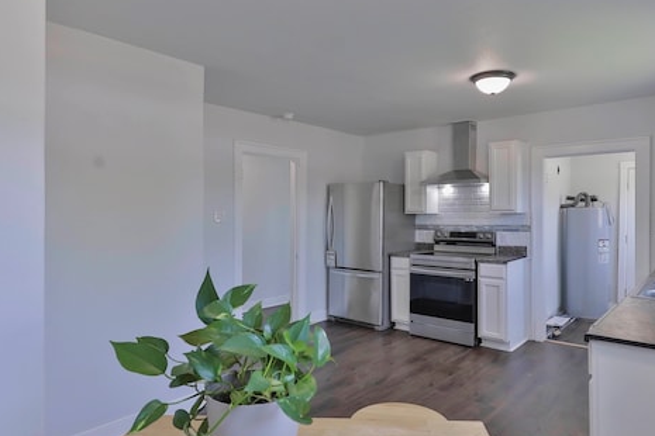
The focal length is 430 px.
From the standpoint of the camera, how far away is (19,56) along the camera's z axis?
1.31 metres

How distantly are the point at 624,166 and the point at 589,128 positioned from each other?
1.86 meters

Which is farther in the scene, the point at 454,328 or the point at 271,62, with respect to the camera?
the point at 454,328

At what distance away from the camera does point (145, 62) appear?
268cm

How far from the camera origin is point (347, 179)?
552 cm

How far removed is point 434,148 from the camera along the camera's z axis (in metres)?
5.04

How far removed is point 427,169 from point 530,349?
2.21m

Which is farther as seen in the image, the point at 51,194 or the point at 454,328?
the point at 454,328

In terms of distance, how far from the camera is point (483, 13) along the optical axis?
210cm

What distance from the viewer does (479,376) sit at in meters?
3.41

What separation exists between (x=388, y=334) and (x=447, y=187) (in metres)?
1.82

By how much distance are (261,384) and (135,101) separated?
7.69 feet

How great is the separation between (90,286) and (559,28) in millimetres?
2935

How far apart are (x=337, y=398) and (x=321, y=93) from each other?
7.91ft

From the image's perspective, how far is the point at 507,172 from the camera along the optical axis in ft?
14.1

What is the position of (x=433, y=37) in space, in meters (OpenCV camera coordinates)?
(0.61, -1.04, 2.41)

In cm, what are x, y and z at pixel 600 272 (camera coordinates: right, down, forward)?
(334, 66, 500)

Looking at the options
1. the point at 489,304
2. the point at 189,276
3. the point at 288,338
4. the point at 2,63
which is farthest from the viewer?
the point at 489,304

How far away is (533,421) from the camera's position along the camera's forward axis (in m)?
2.66

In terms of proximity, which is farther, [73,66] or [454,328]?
[454,328]

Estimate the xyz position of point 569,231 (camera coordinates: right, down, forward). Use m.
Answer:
(3.01, 0.16, 5.11)

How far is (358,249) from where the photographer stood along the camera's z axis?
4878 mm

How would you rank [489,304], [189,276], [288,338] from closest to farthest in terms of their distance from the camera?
[288,338]
[189,276]
[489,304]
